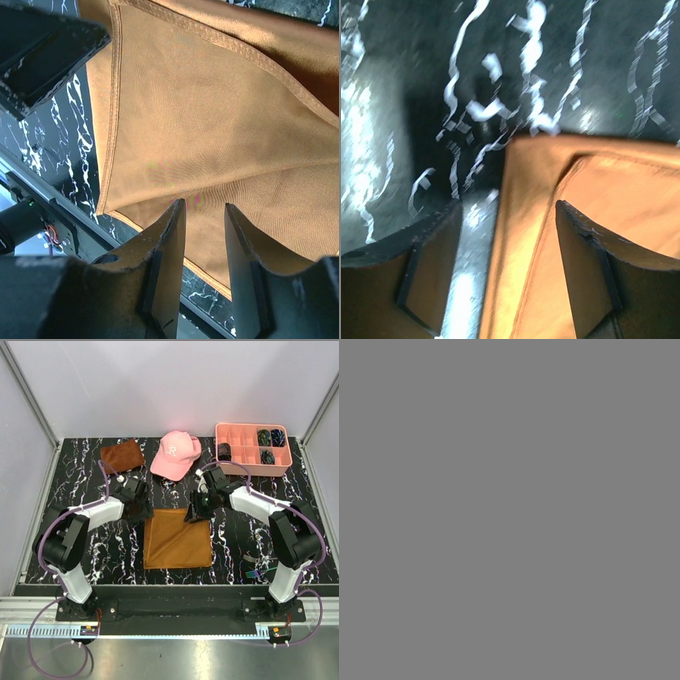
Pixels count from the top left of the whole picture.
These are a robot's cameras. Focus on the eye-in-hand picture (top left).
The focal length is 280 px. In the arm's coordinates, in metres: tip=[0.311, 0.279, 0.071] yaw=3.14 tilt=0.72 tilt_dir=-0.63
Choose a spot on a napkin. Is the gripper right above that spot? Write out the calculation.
Napkin: pixel (224, 105)
Going straight down, the gripper lands at: (252, 167)
Offset right in the picture ≈ -0.022 m
Offset up in the picture ≈ 0.041 m
Picture right, in the arm's axes = (cos(yaw), sin(yaw)) = (cos(3.14), sin(3.14)) = (-1.000, 0.002)
Picture up, in the arm's axes = (-sin(yaw), cos(yaw)) = (-0.002, -1.000)
Move = offset right × picture right + offset up × picture up = -0.022 × (-1.000, 0.002) + 0.041 × (-0.002, -1.000) = (0.022, -0.041) m
Target = tip + move = (0.311, 0.279) + (0.022, -0.041) = (0.333, 0.238) m
Distance to move = √(0.022² + (-0.041)²) = 0.047 m
Lined up (within 0.02 m)? 0.047 ≥ 0.02, so no
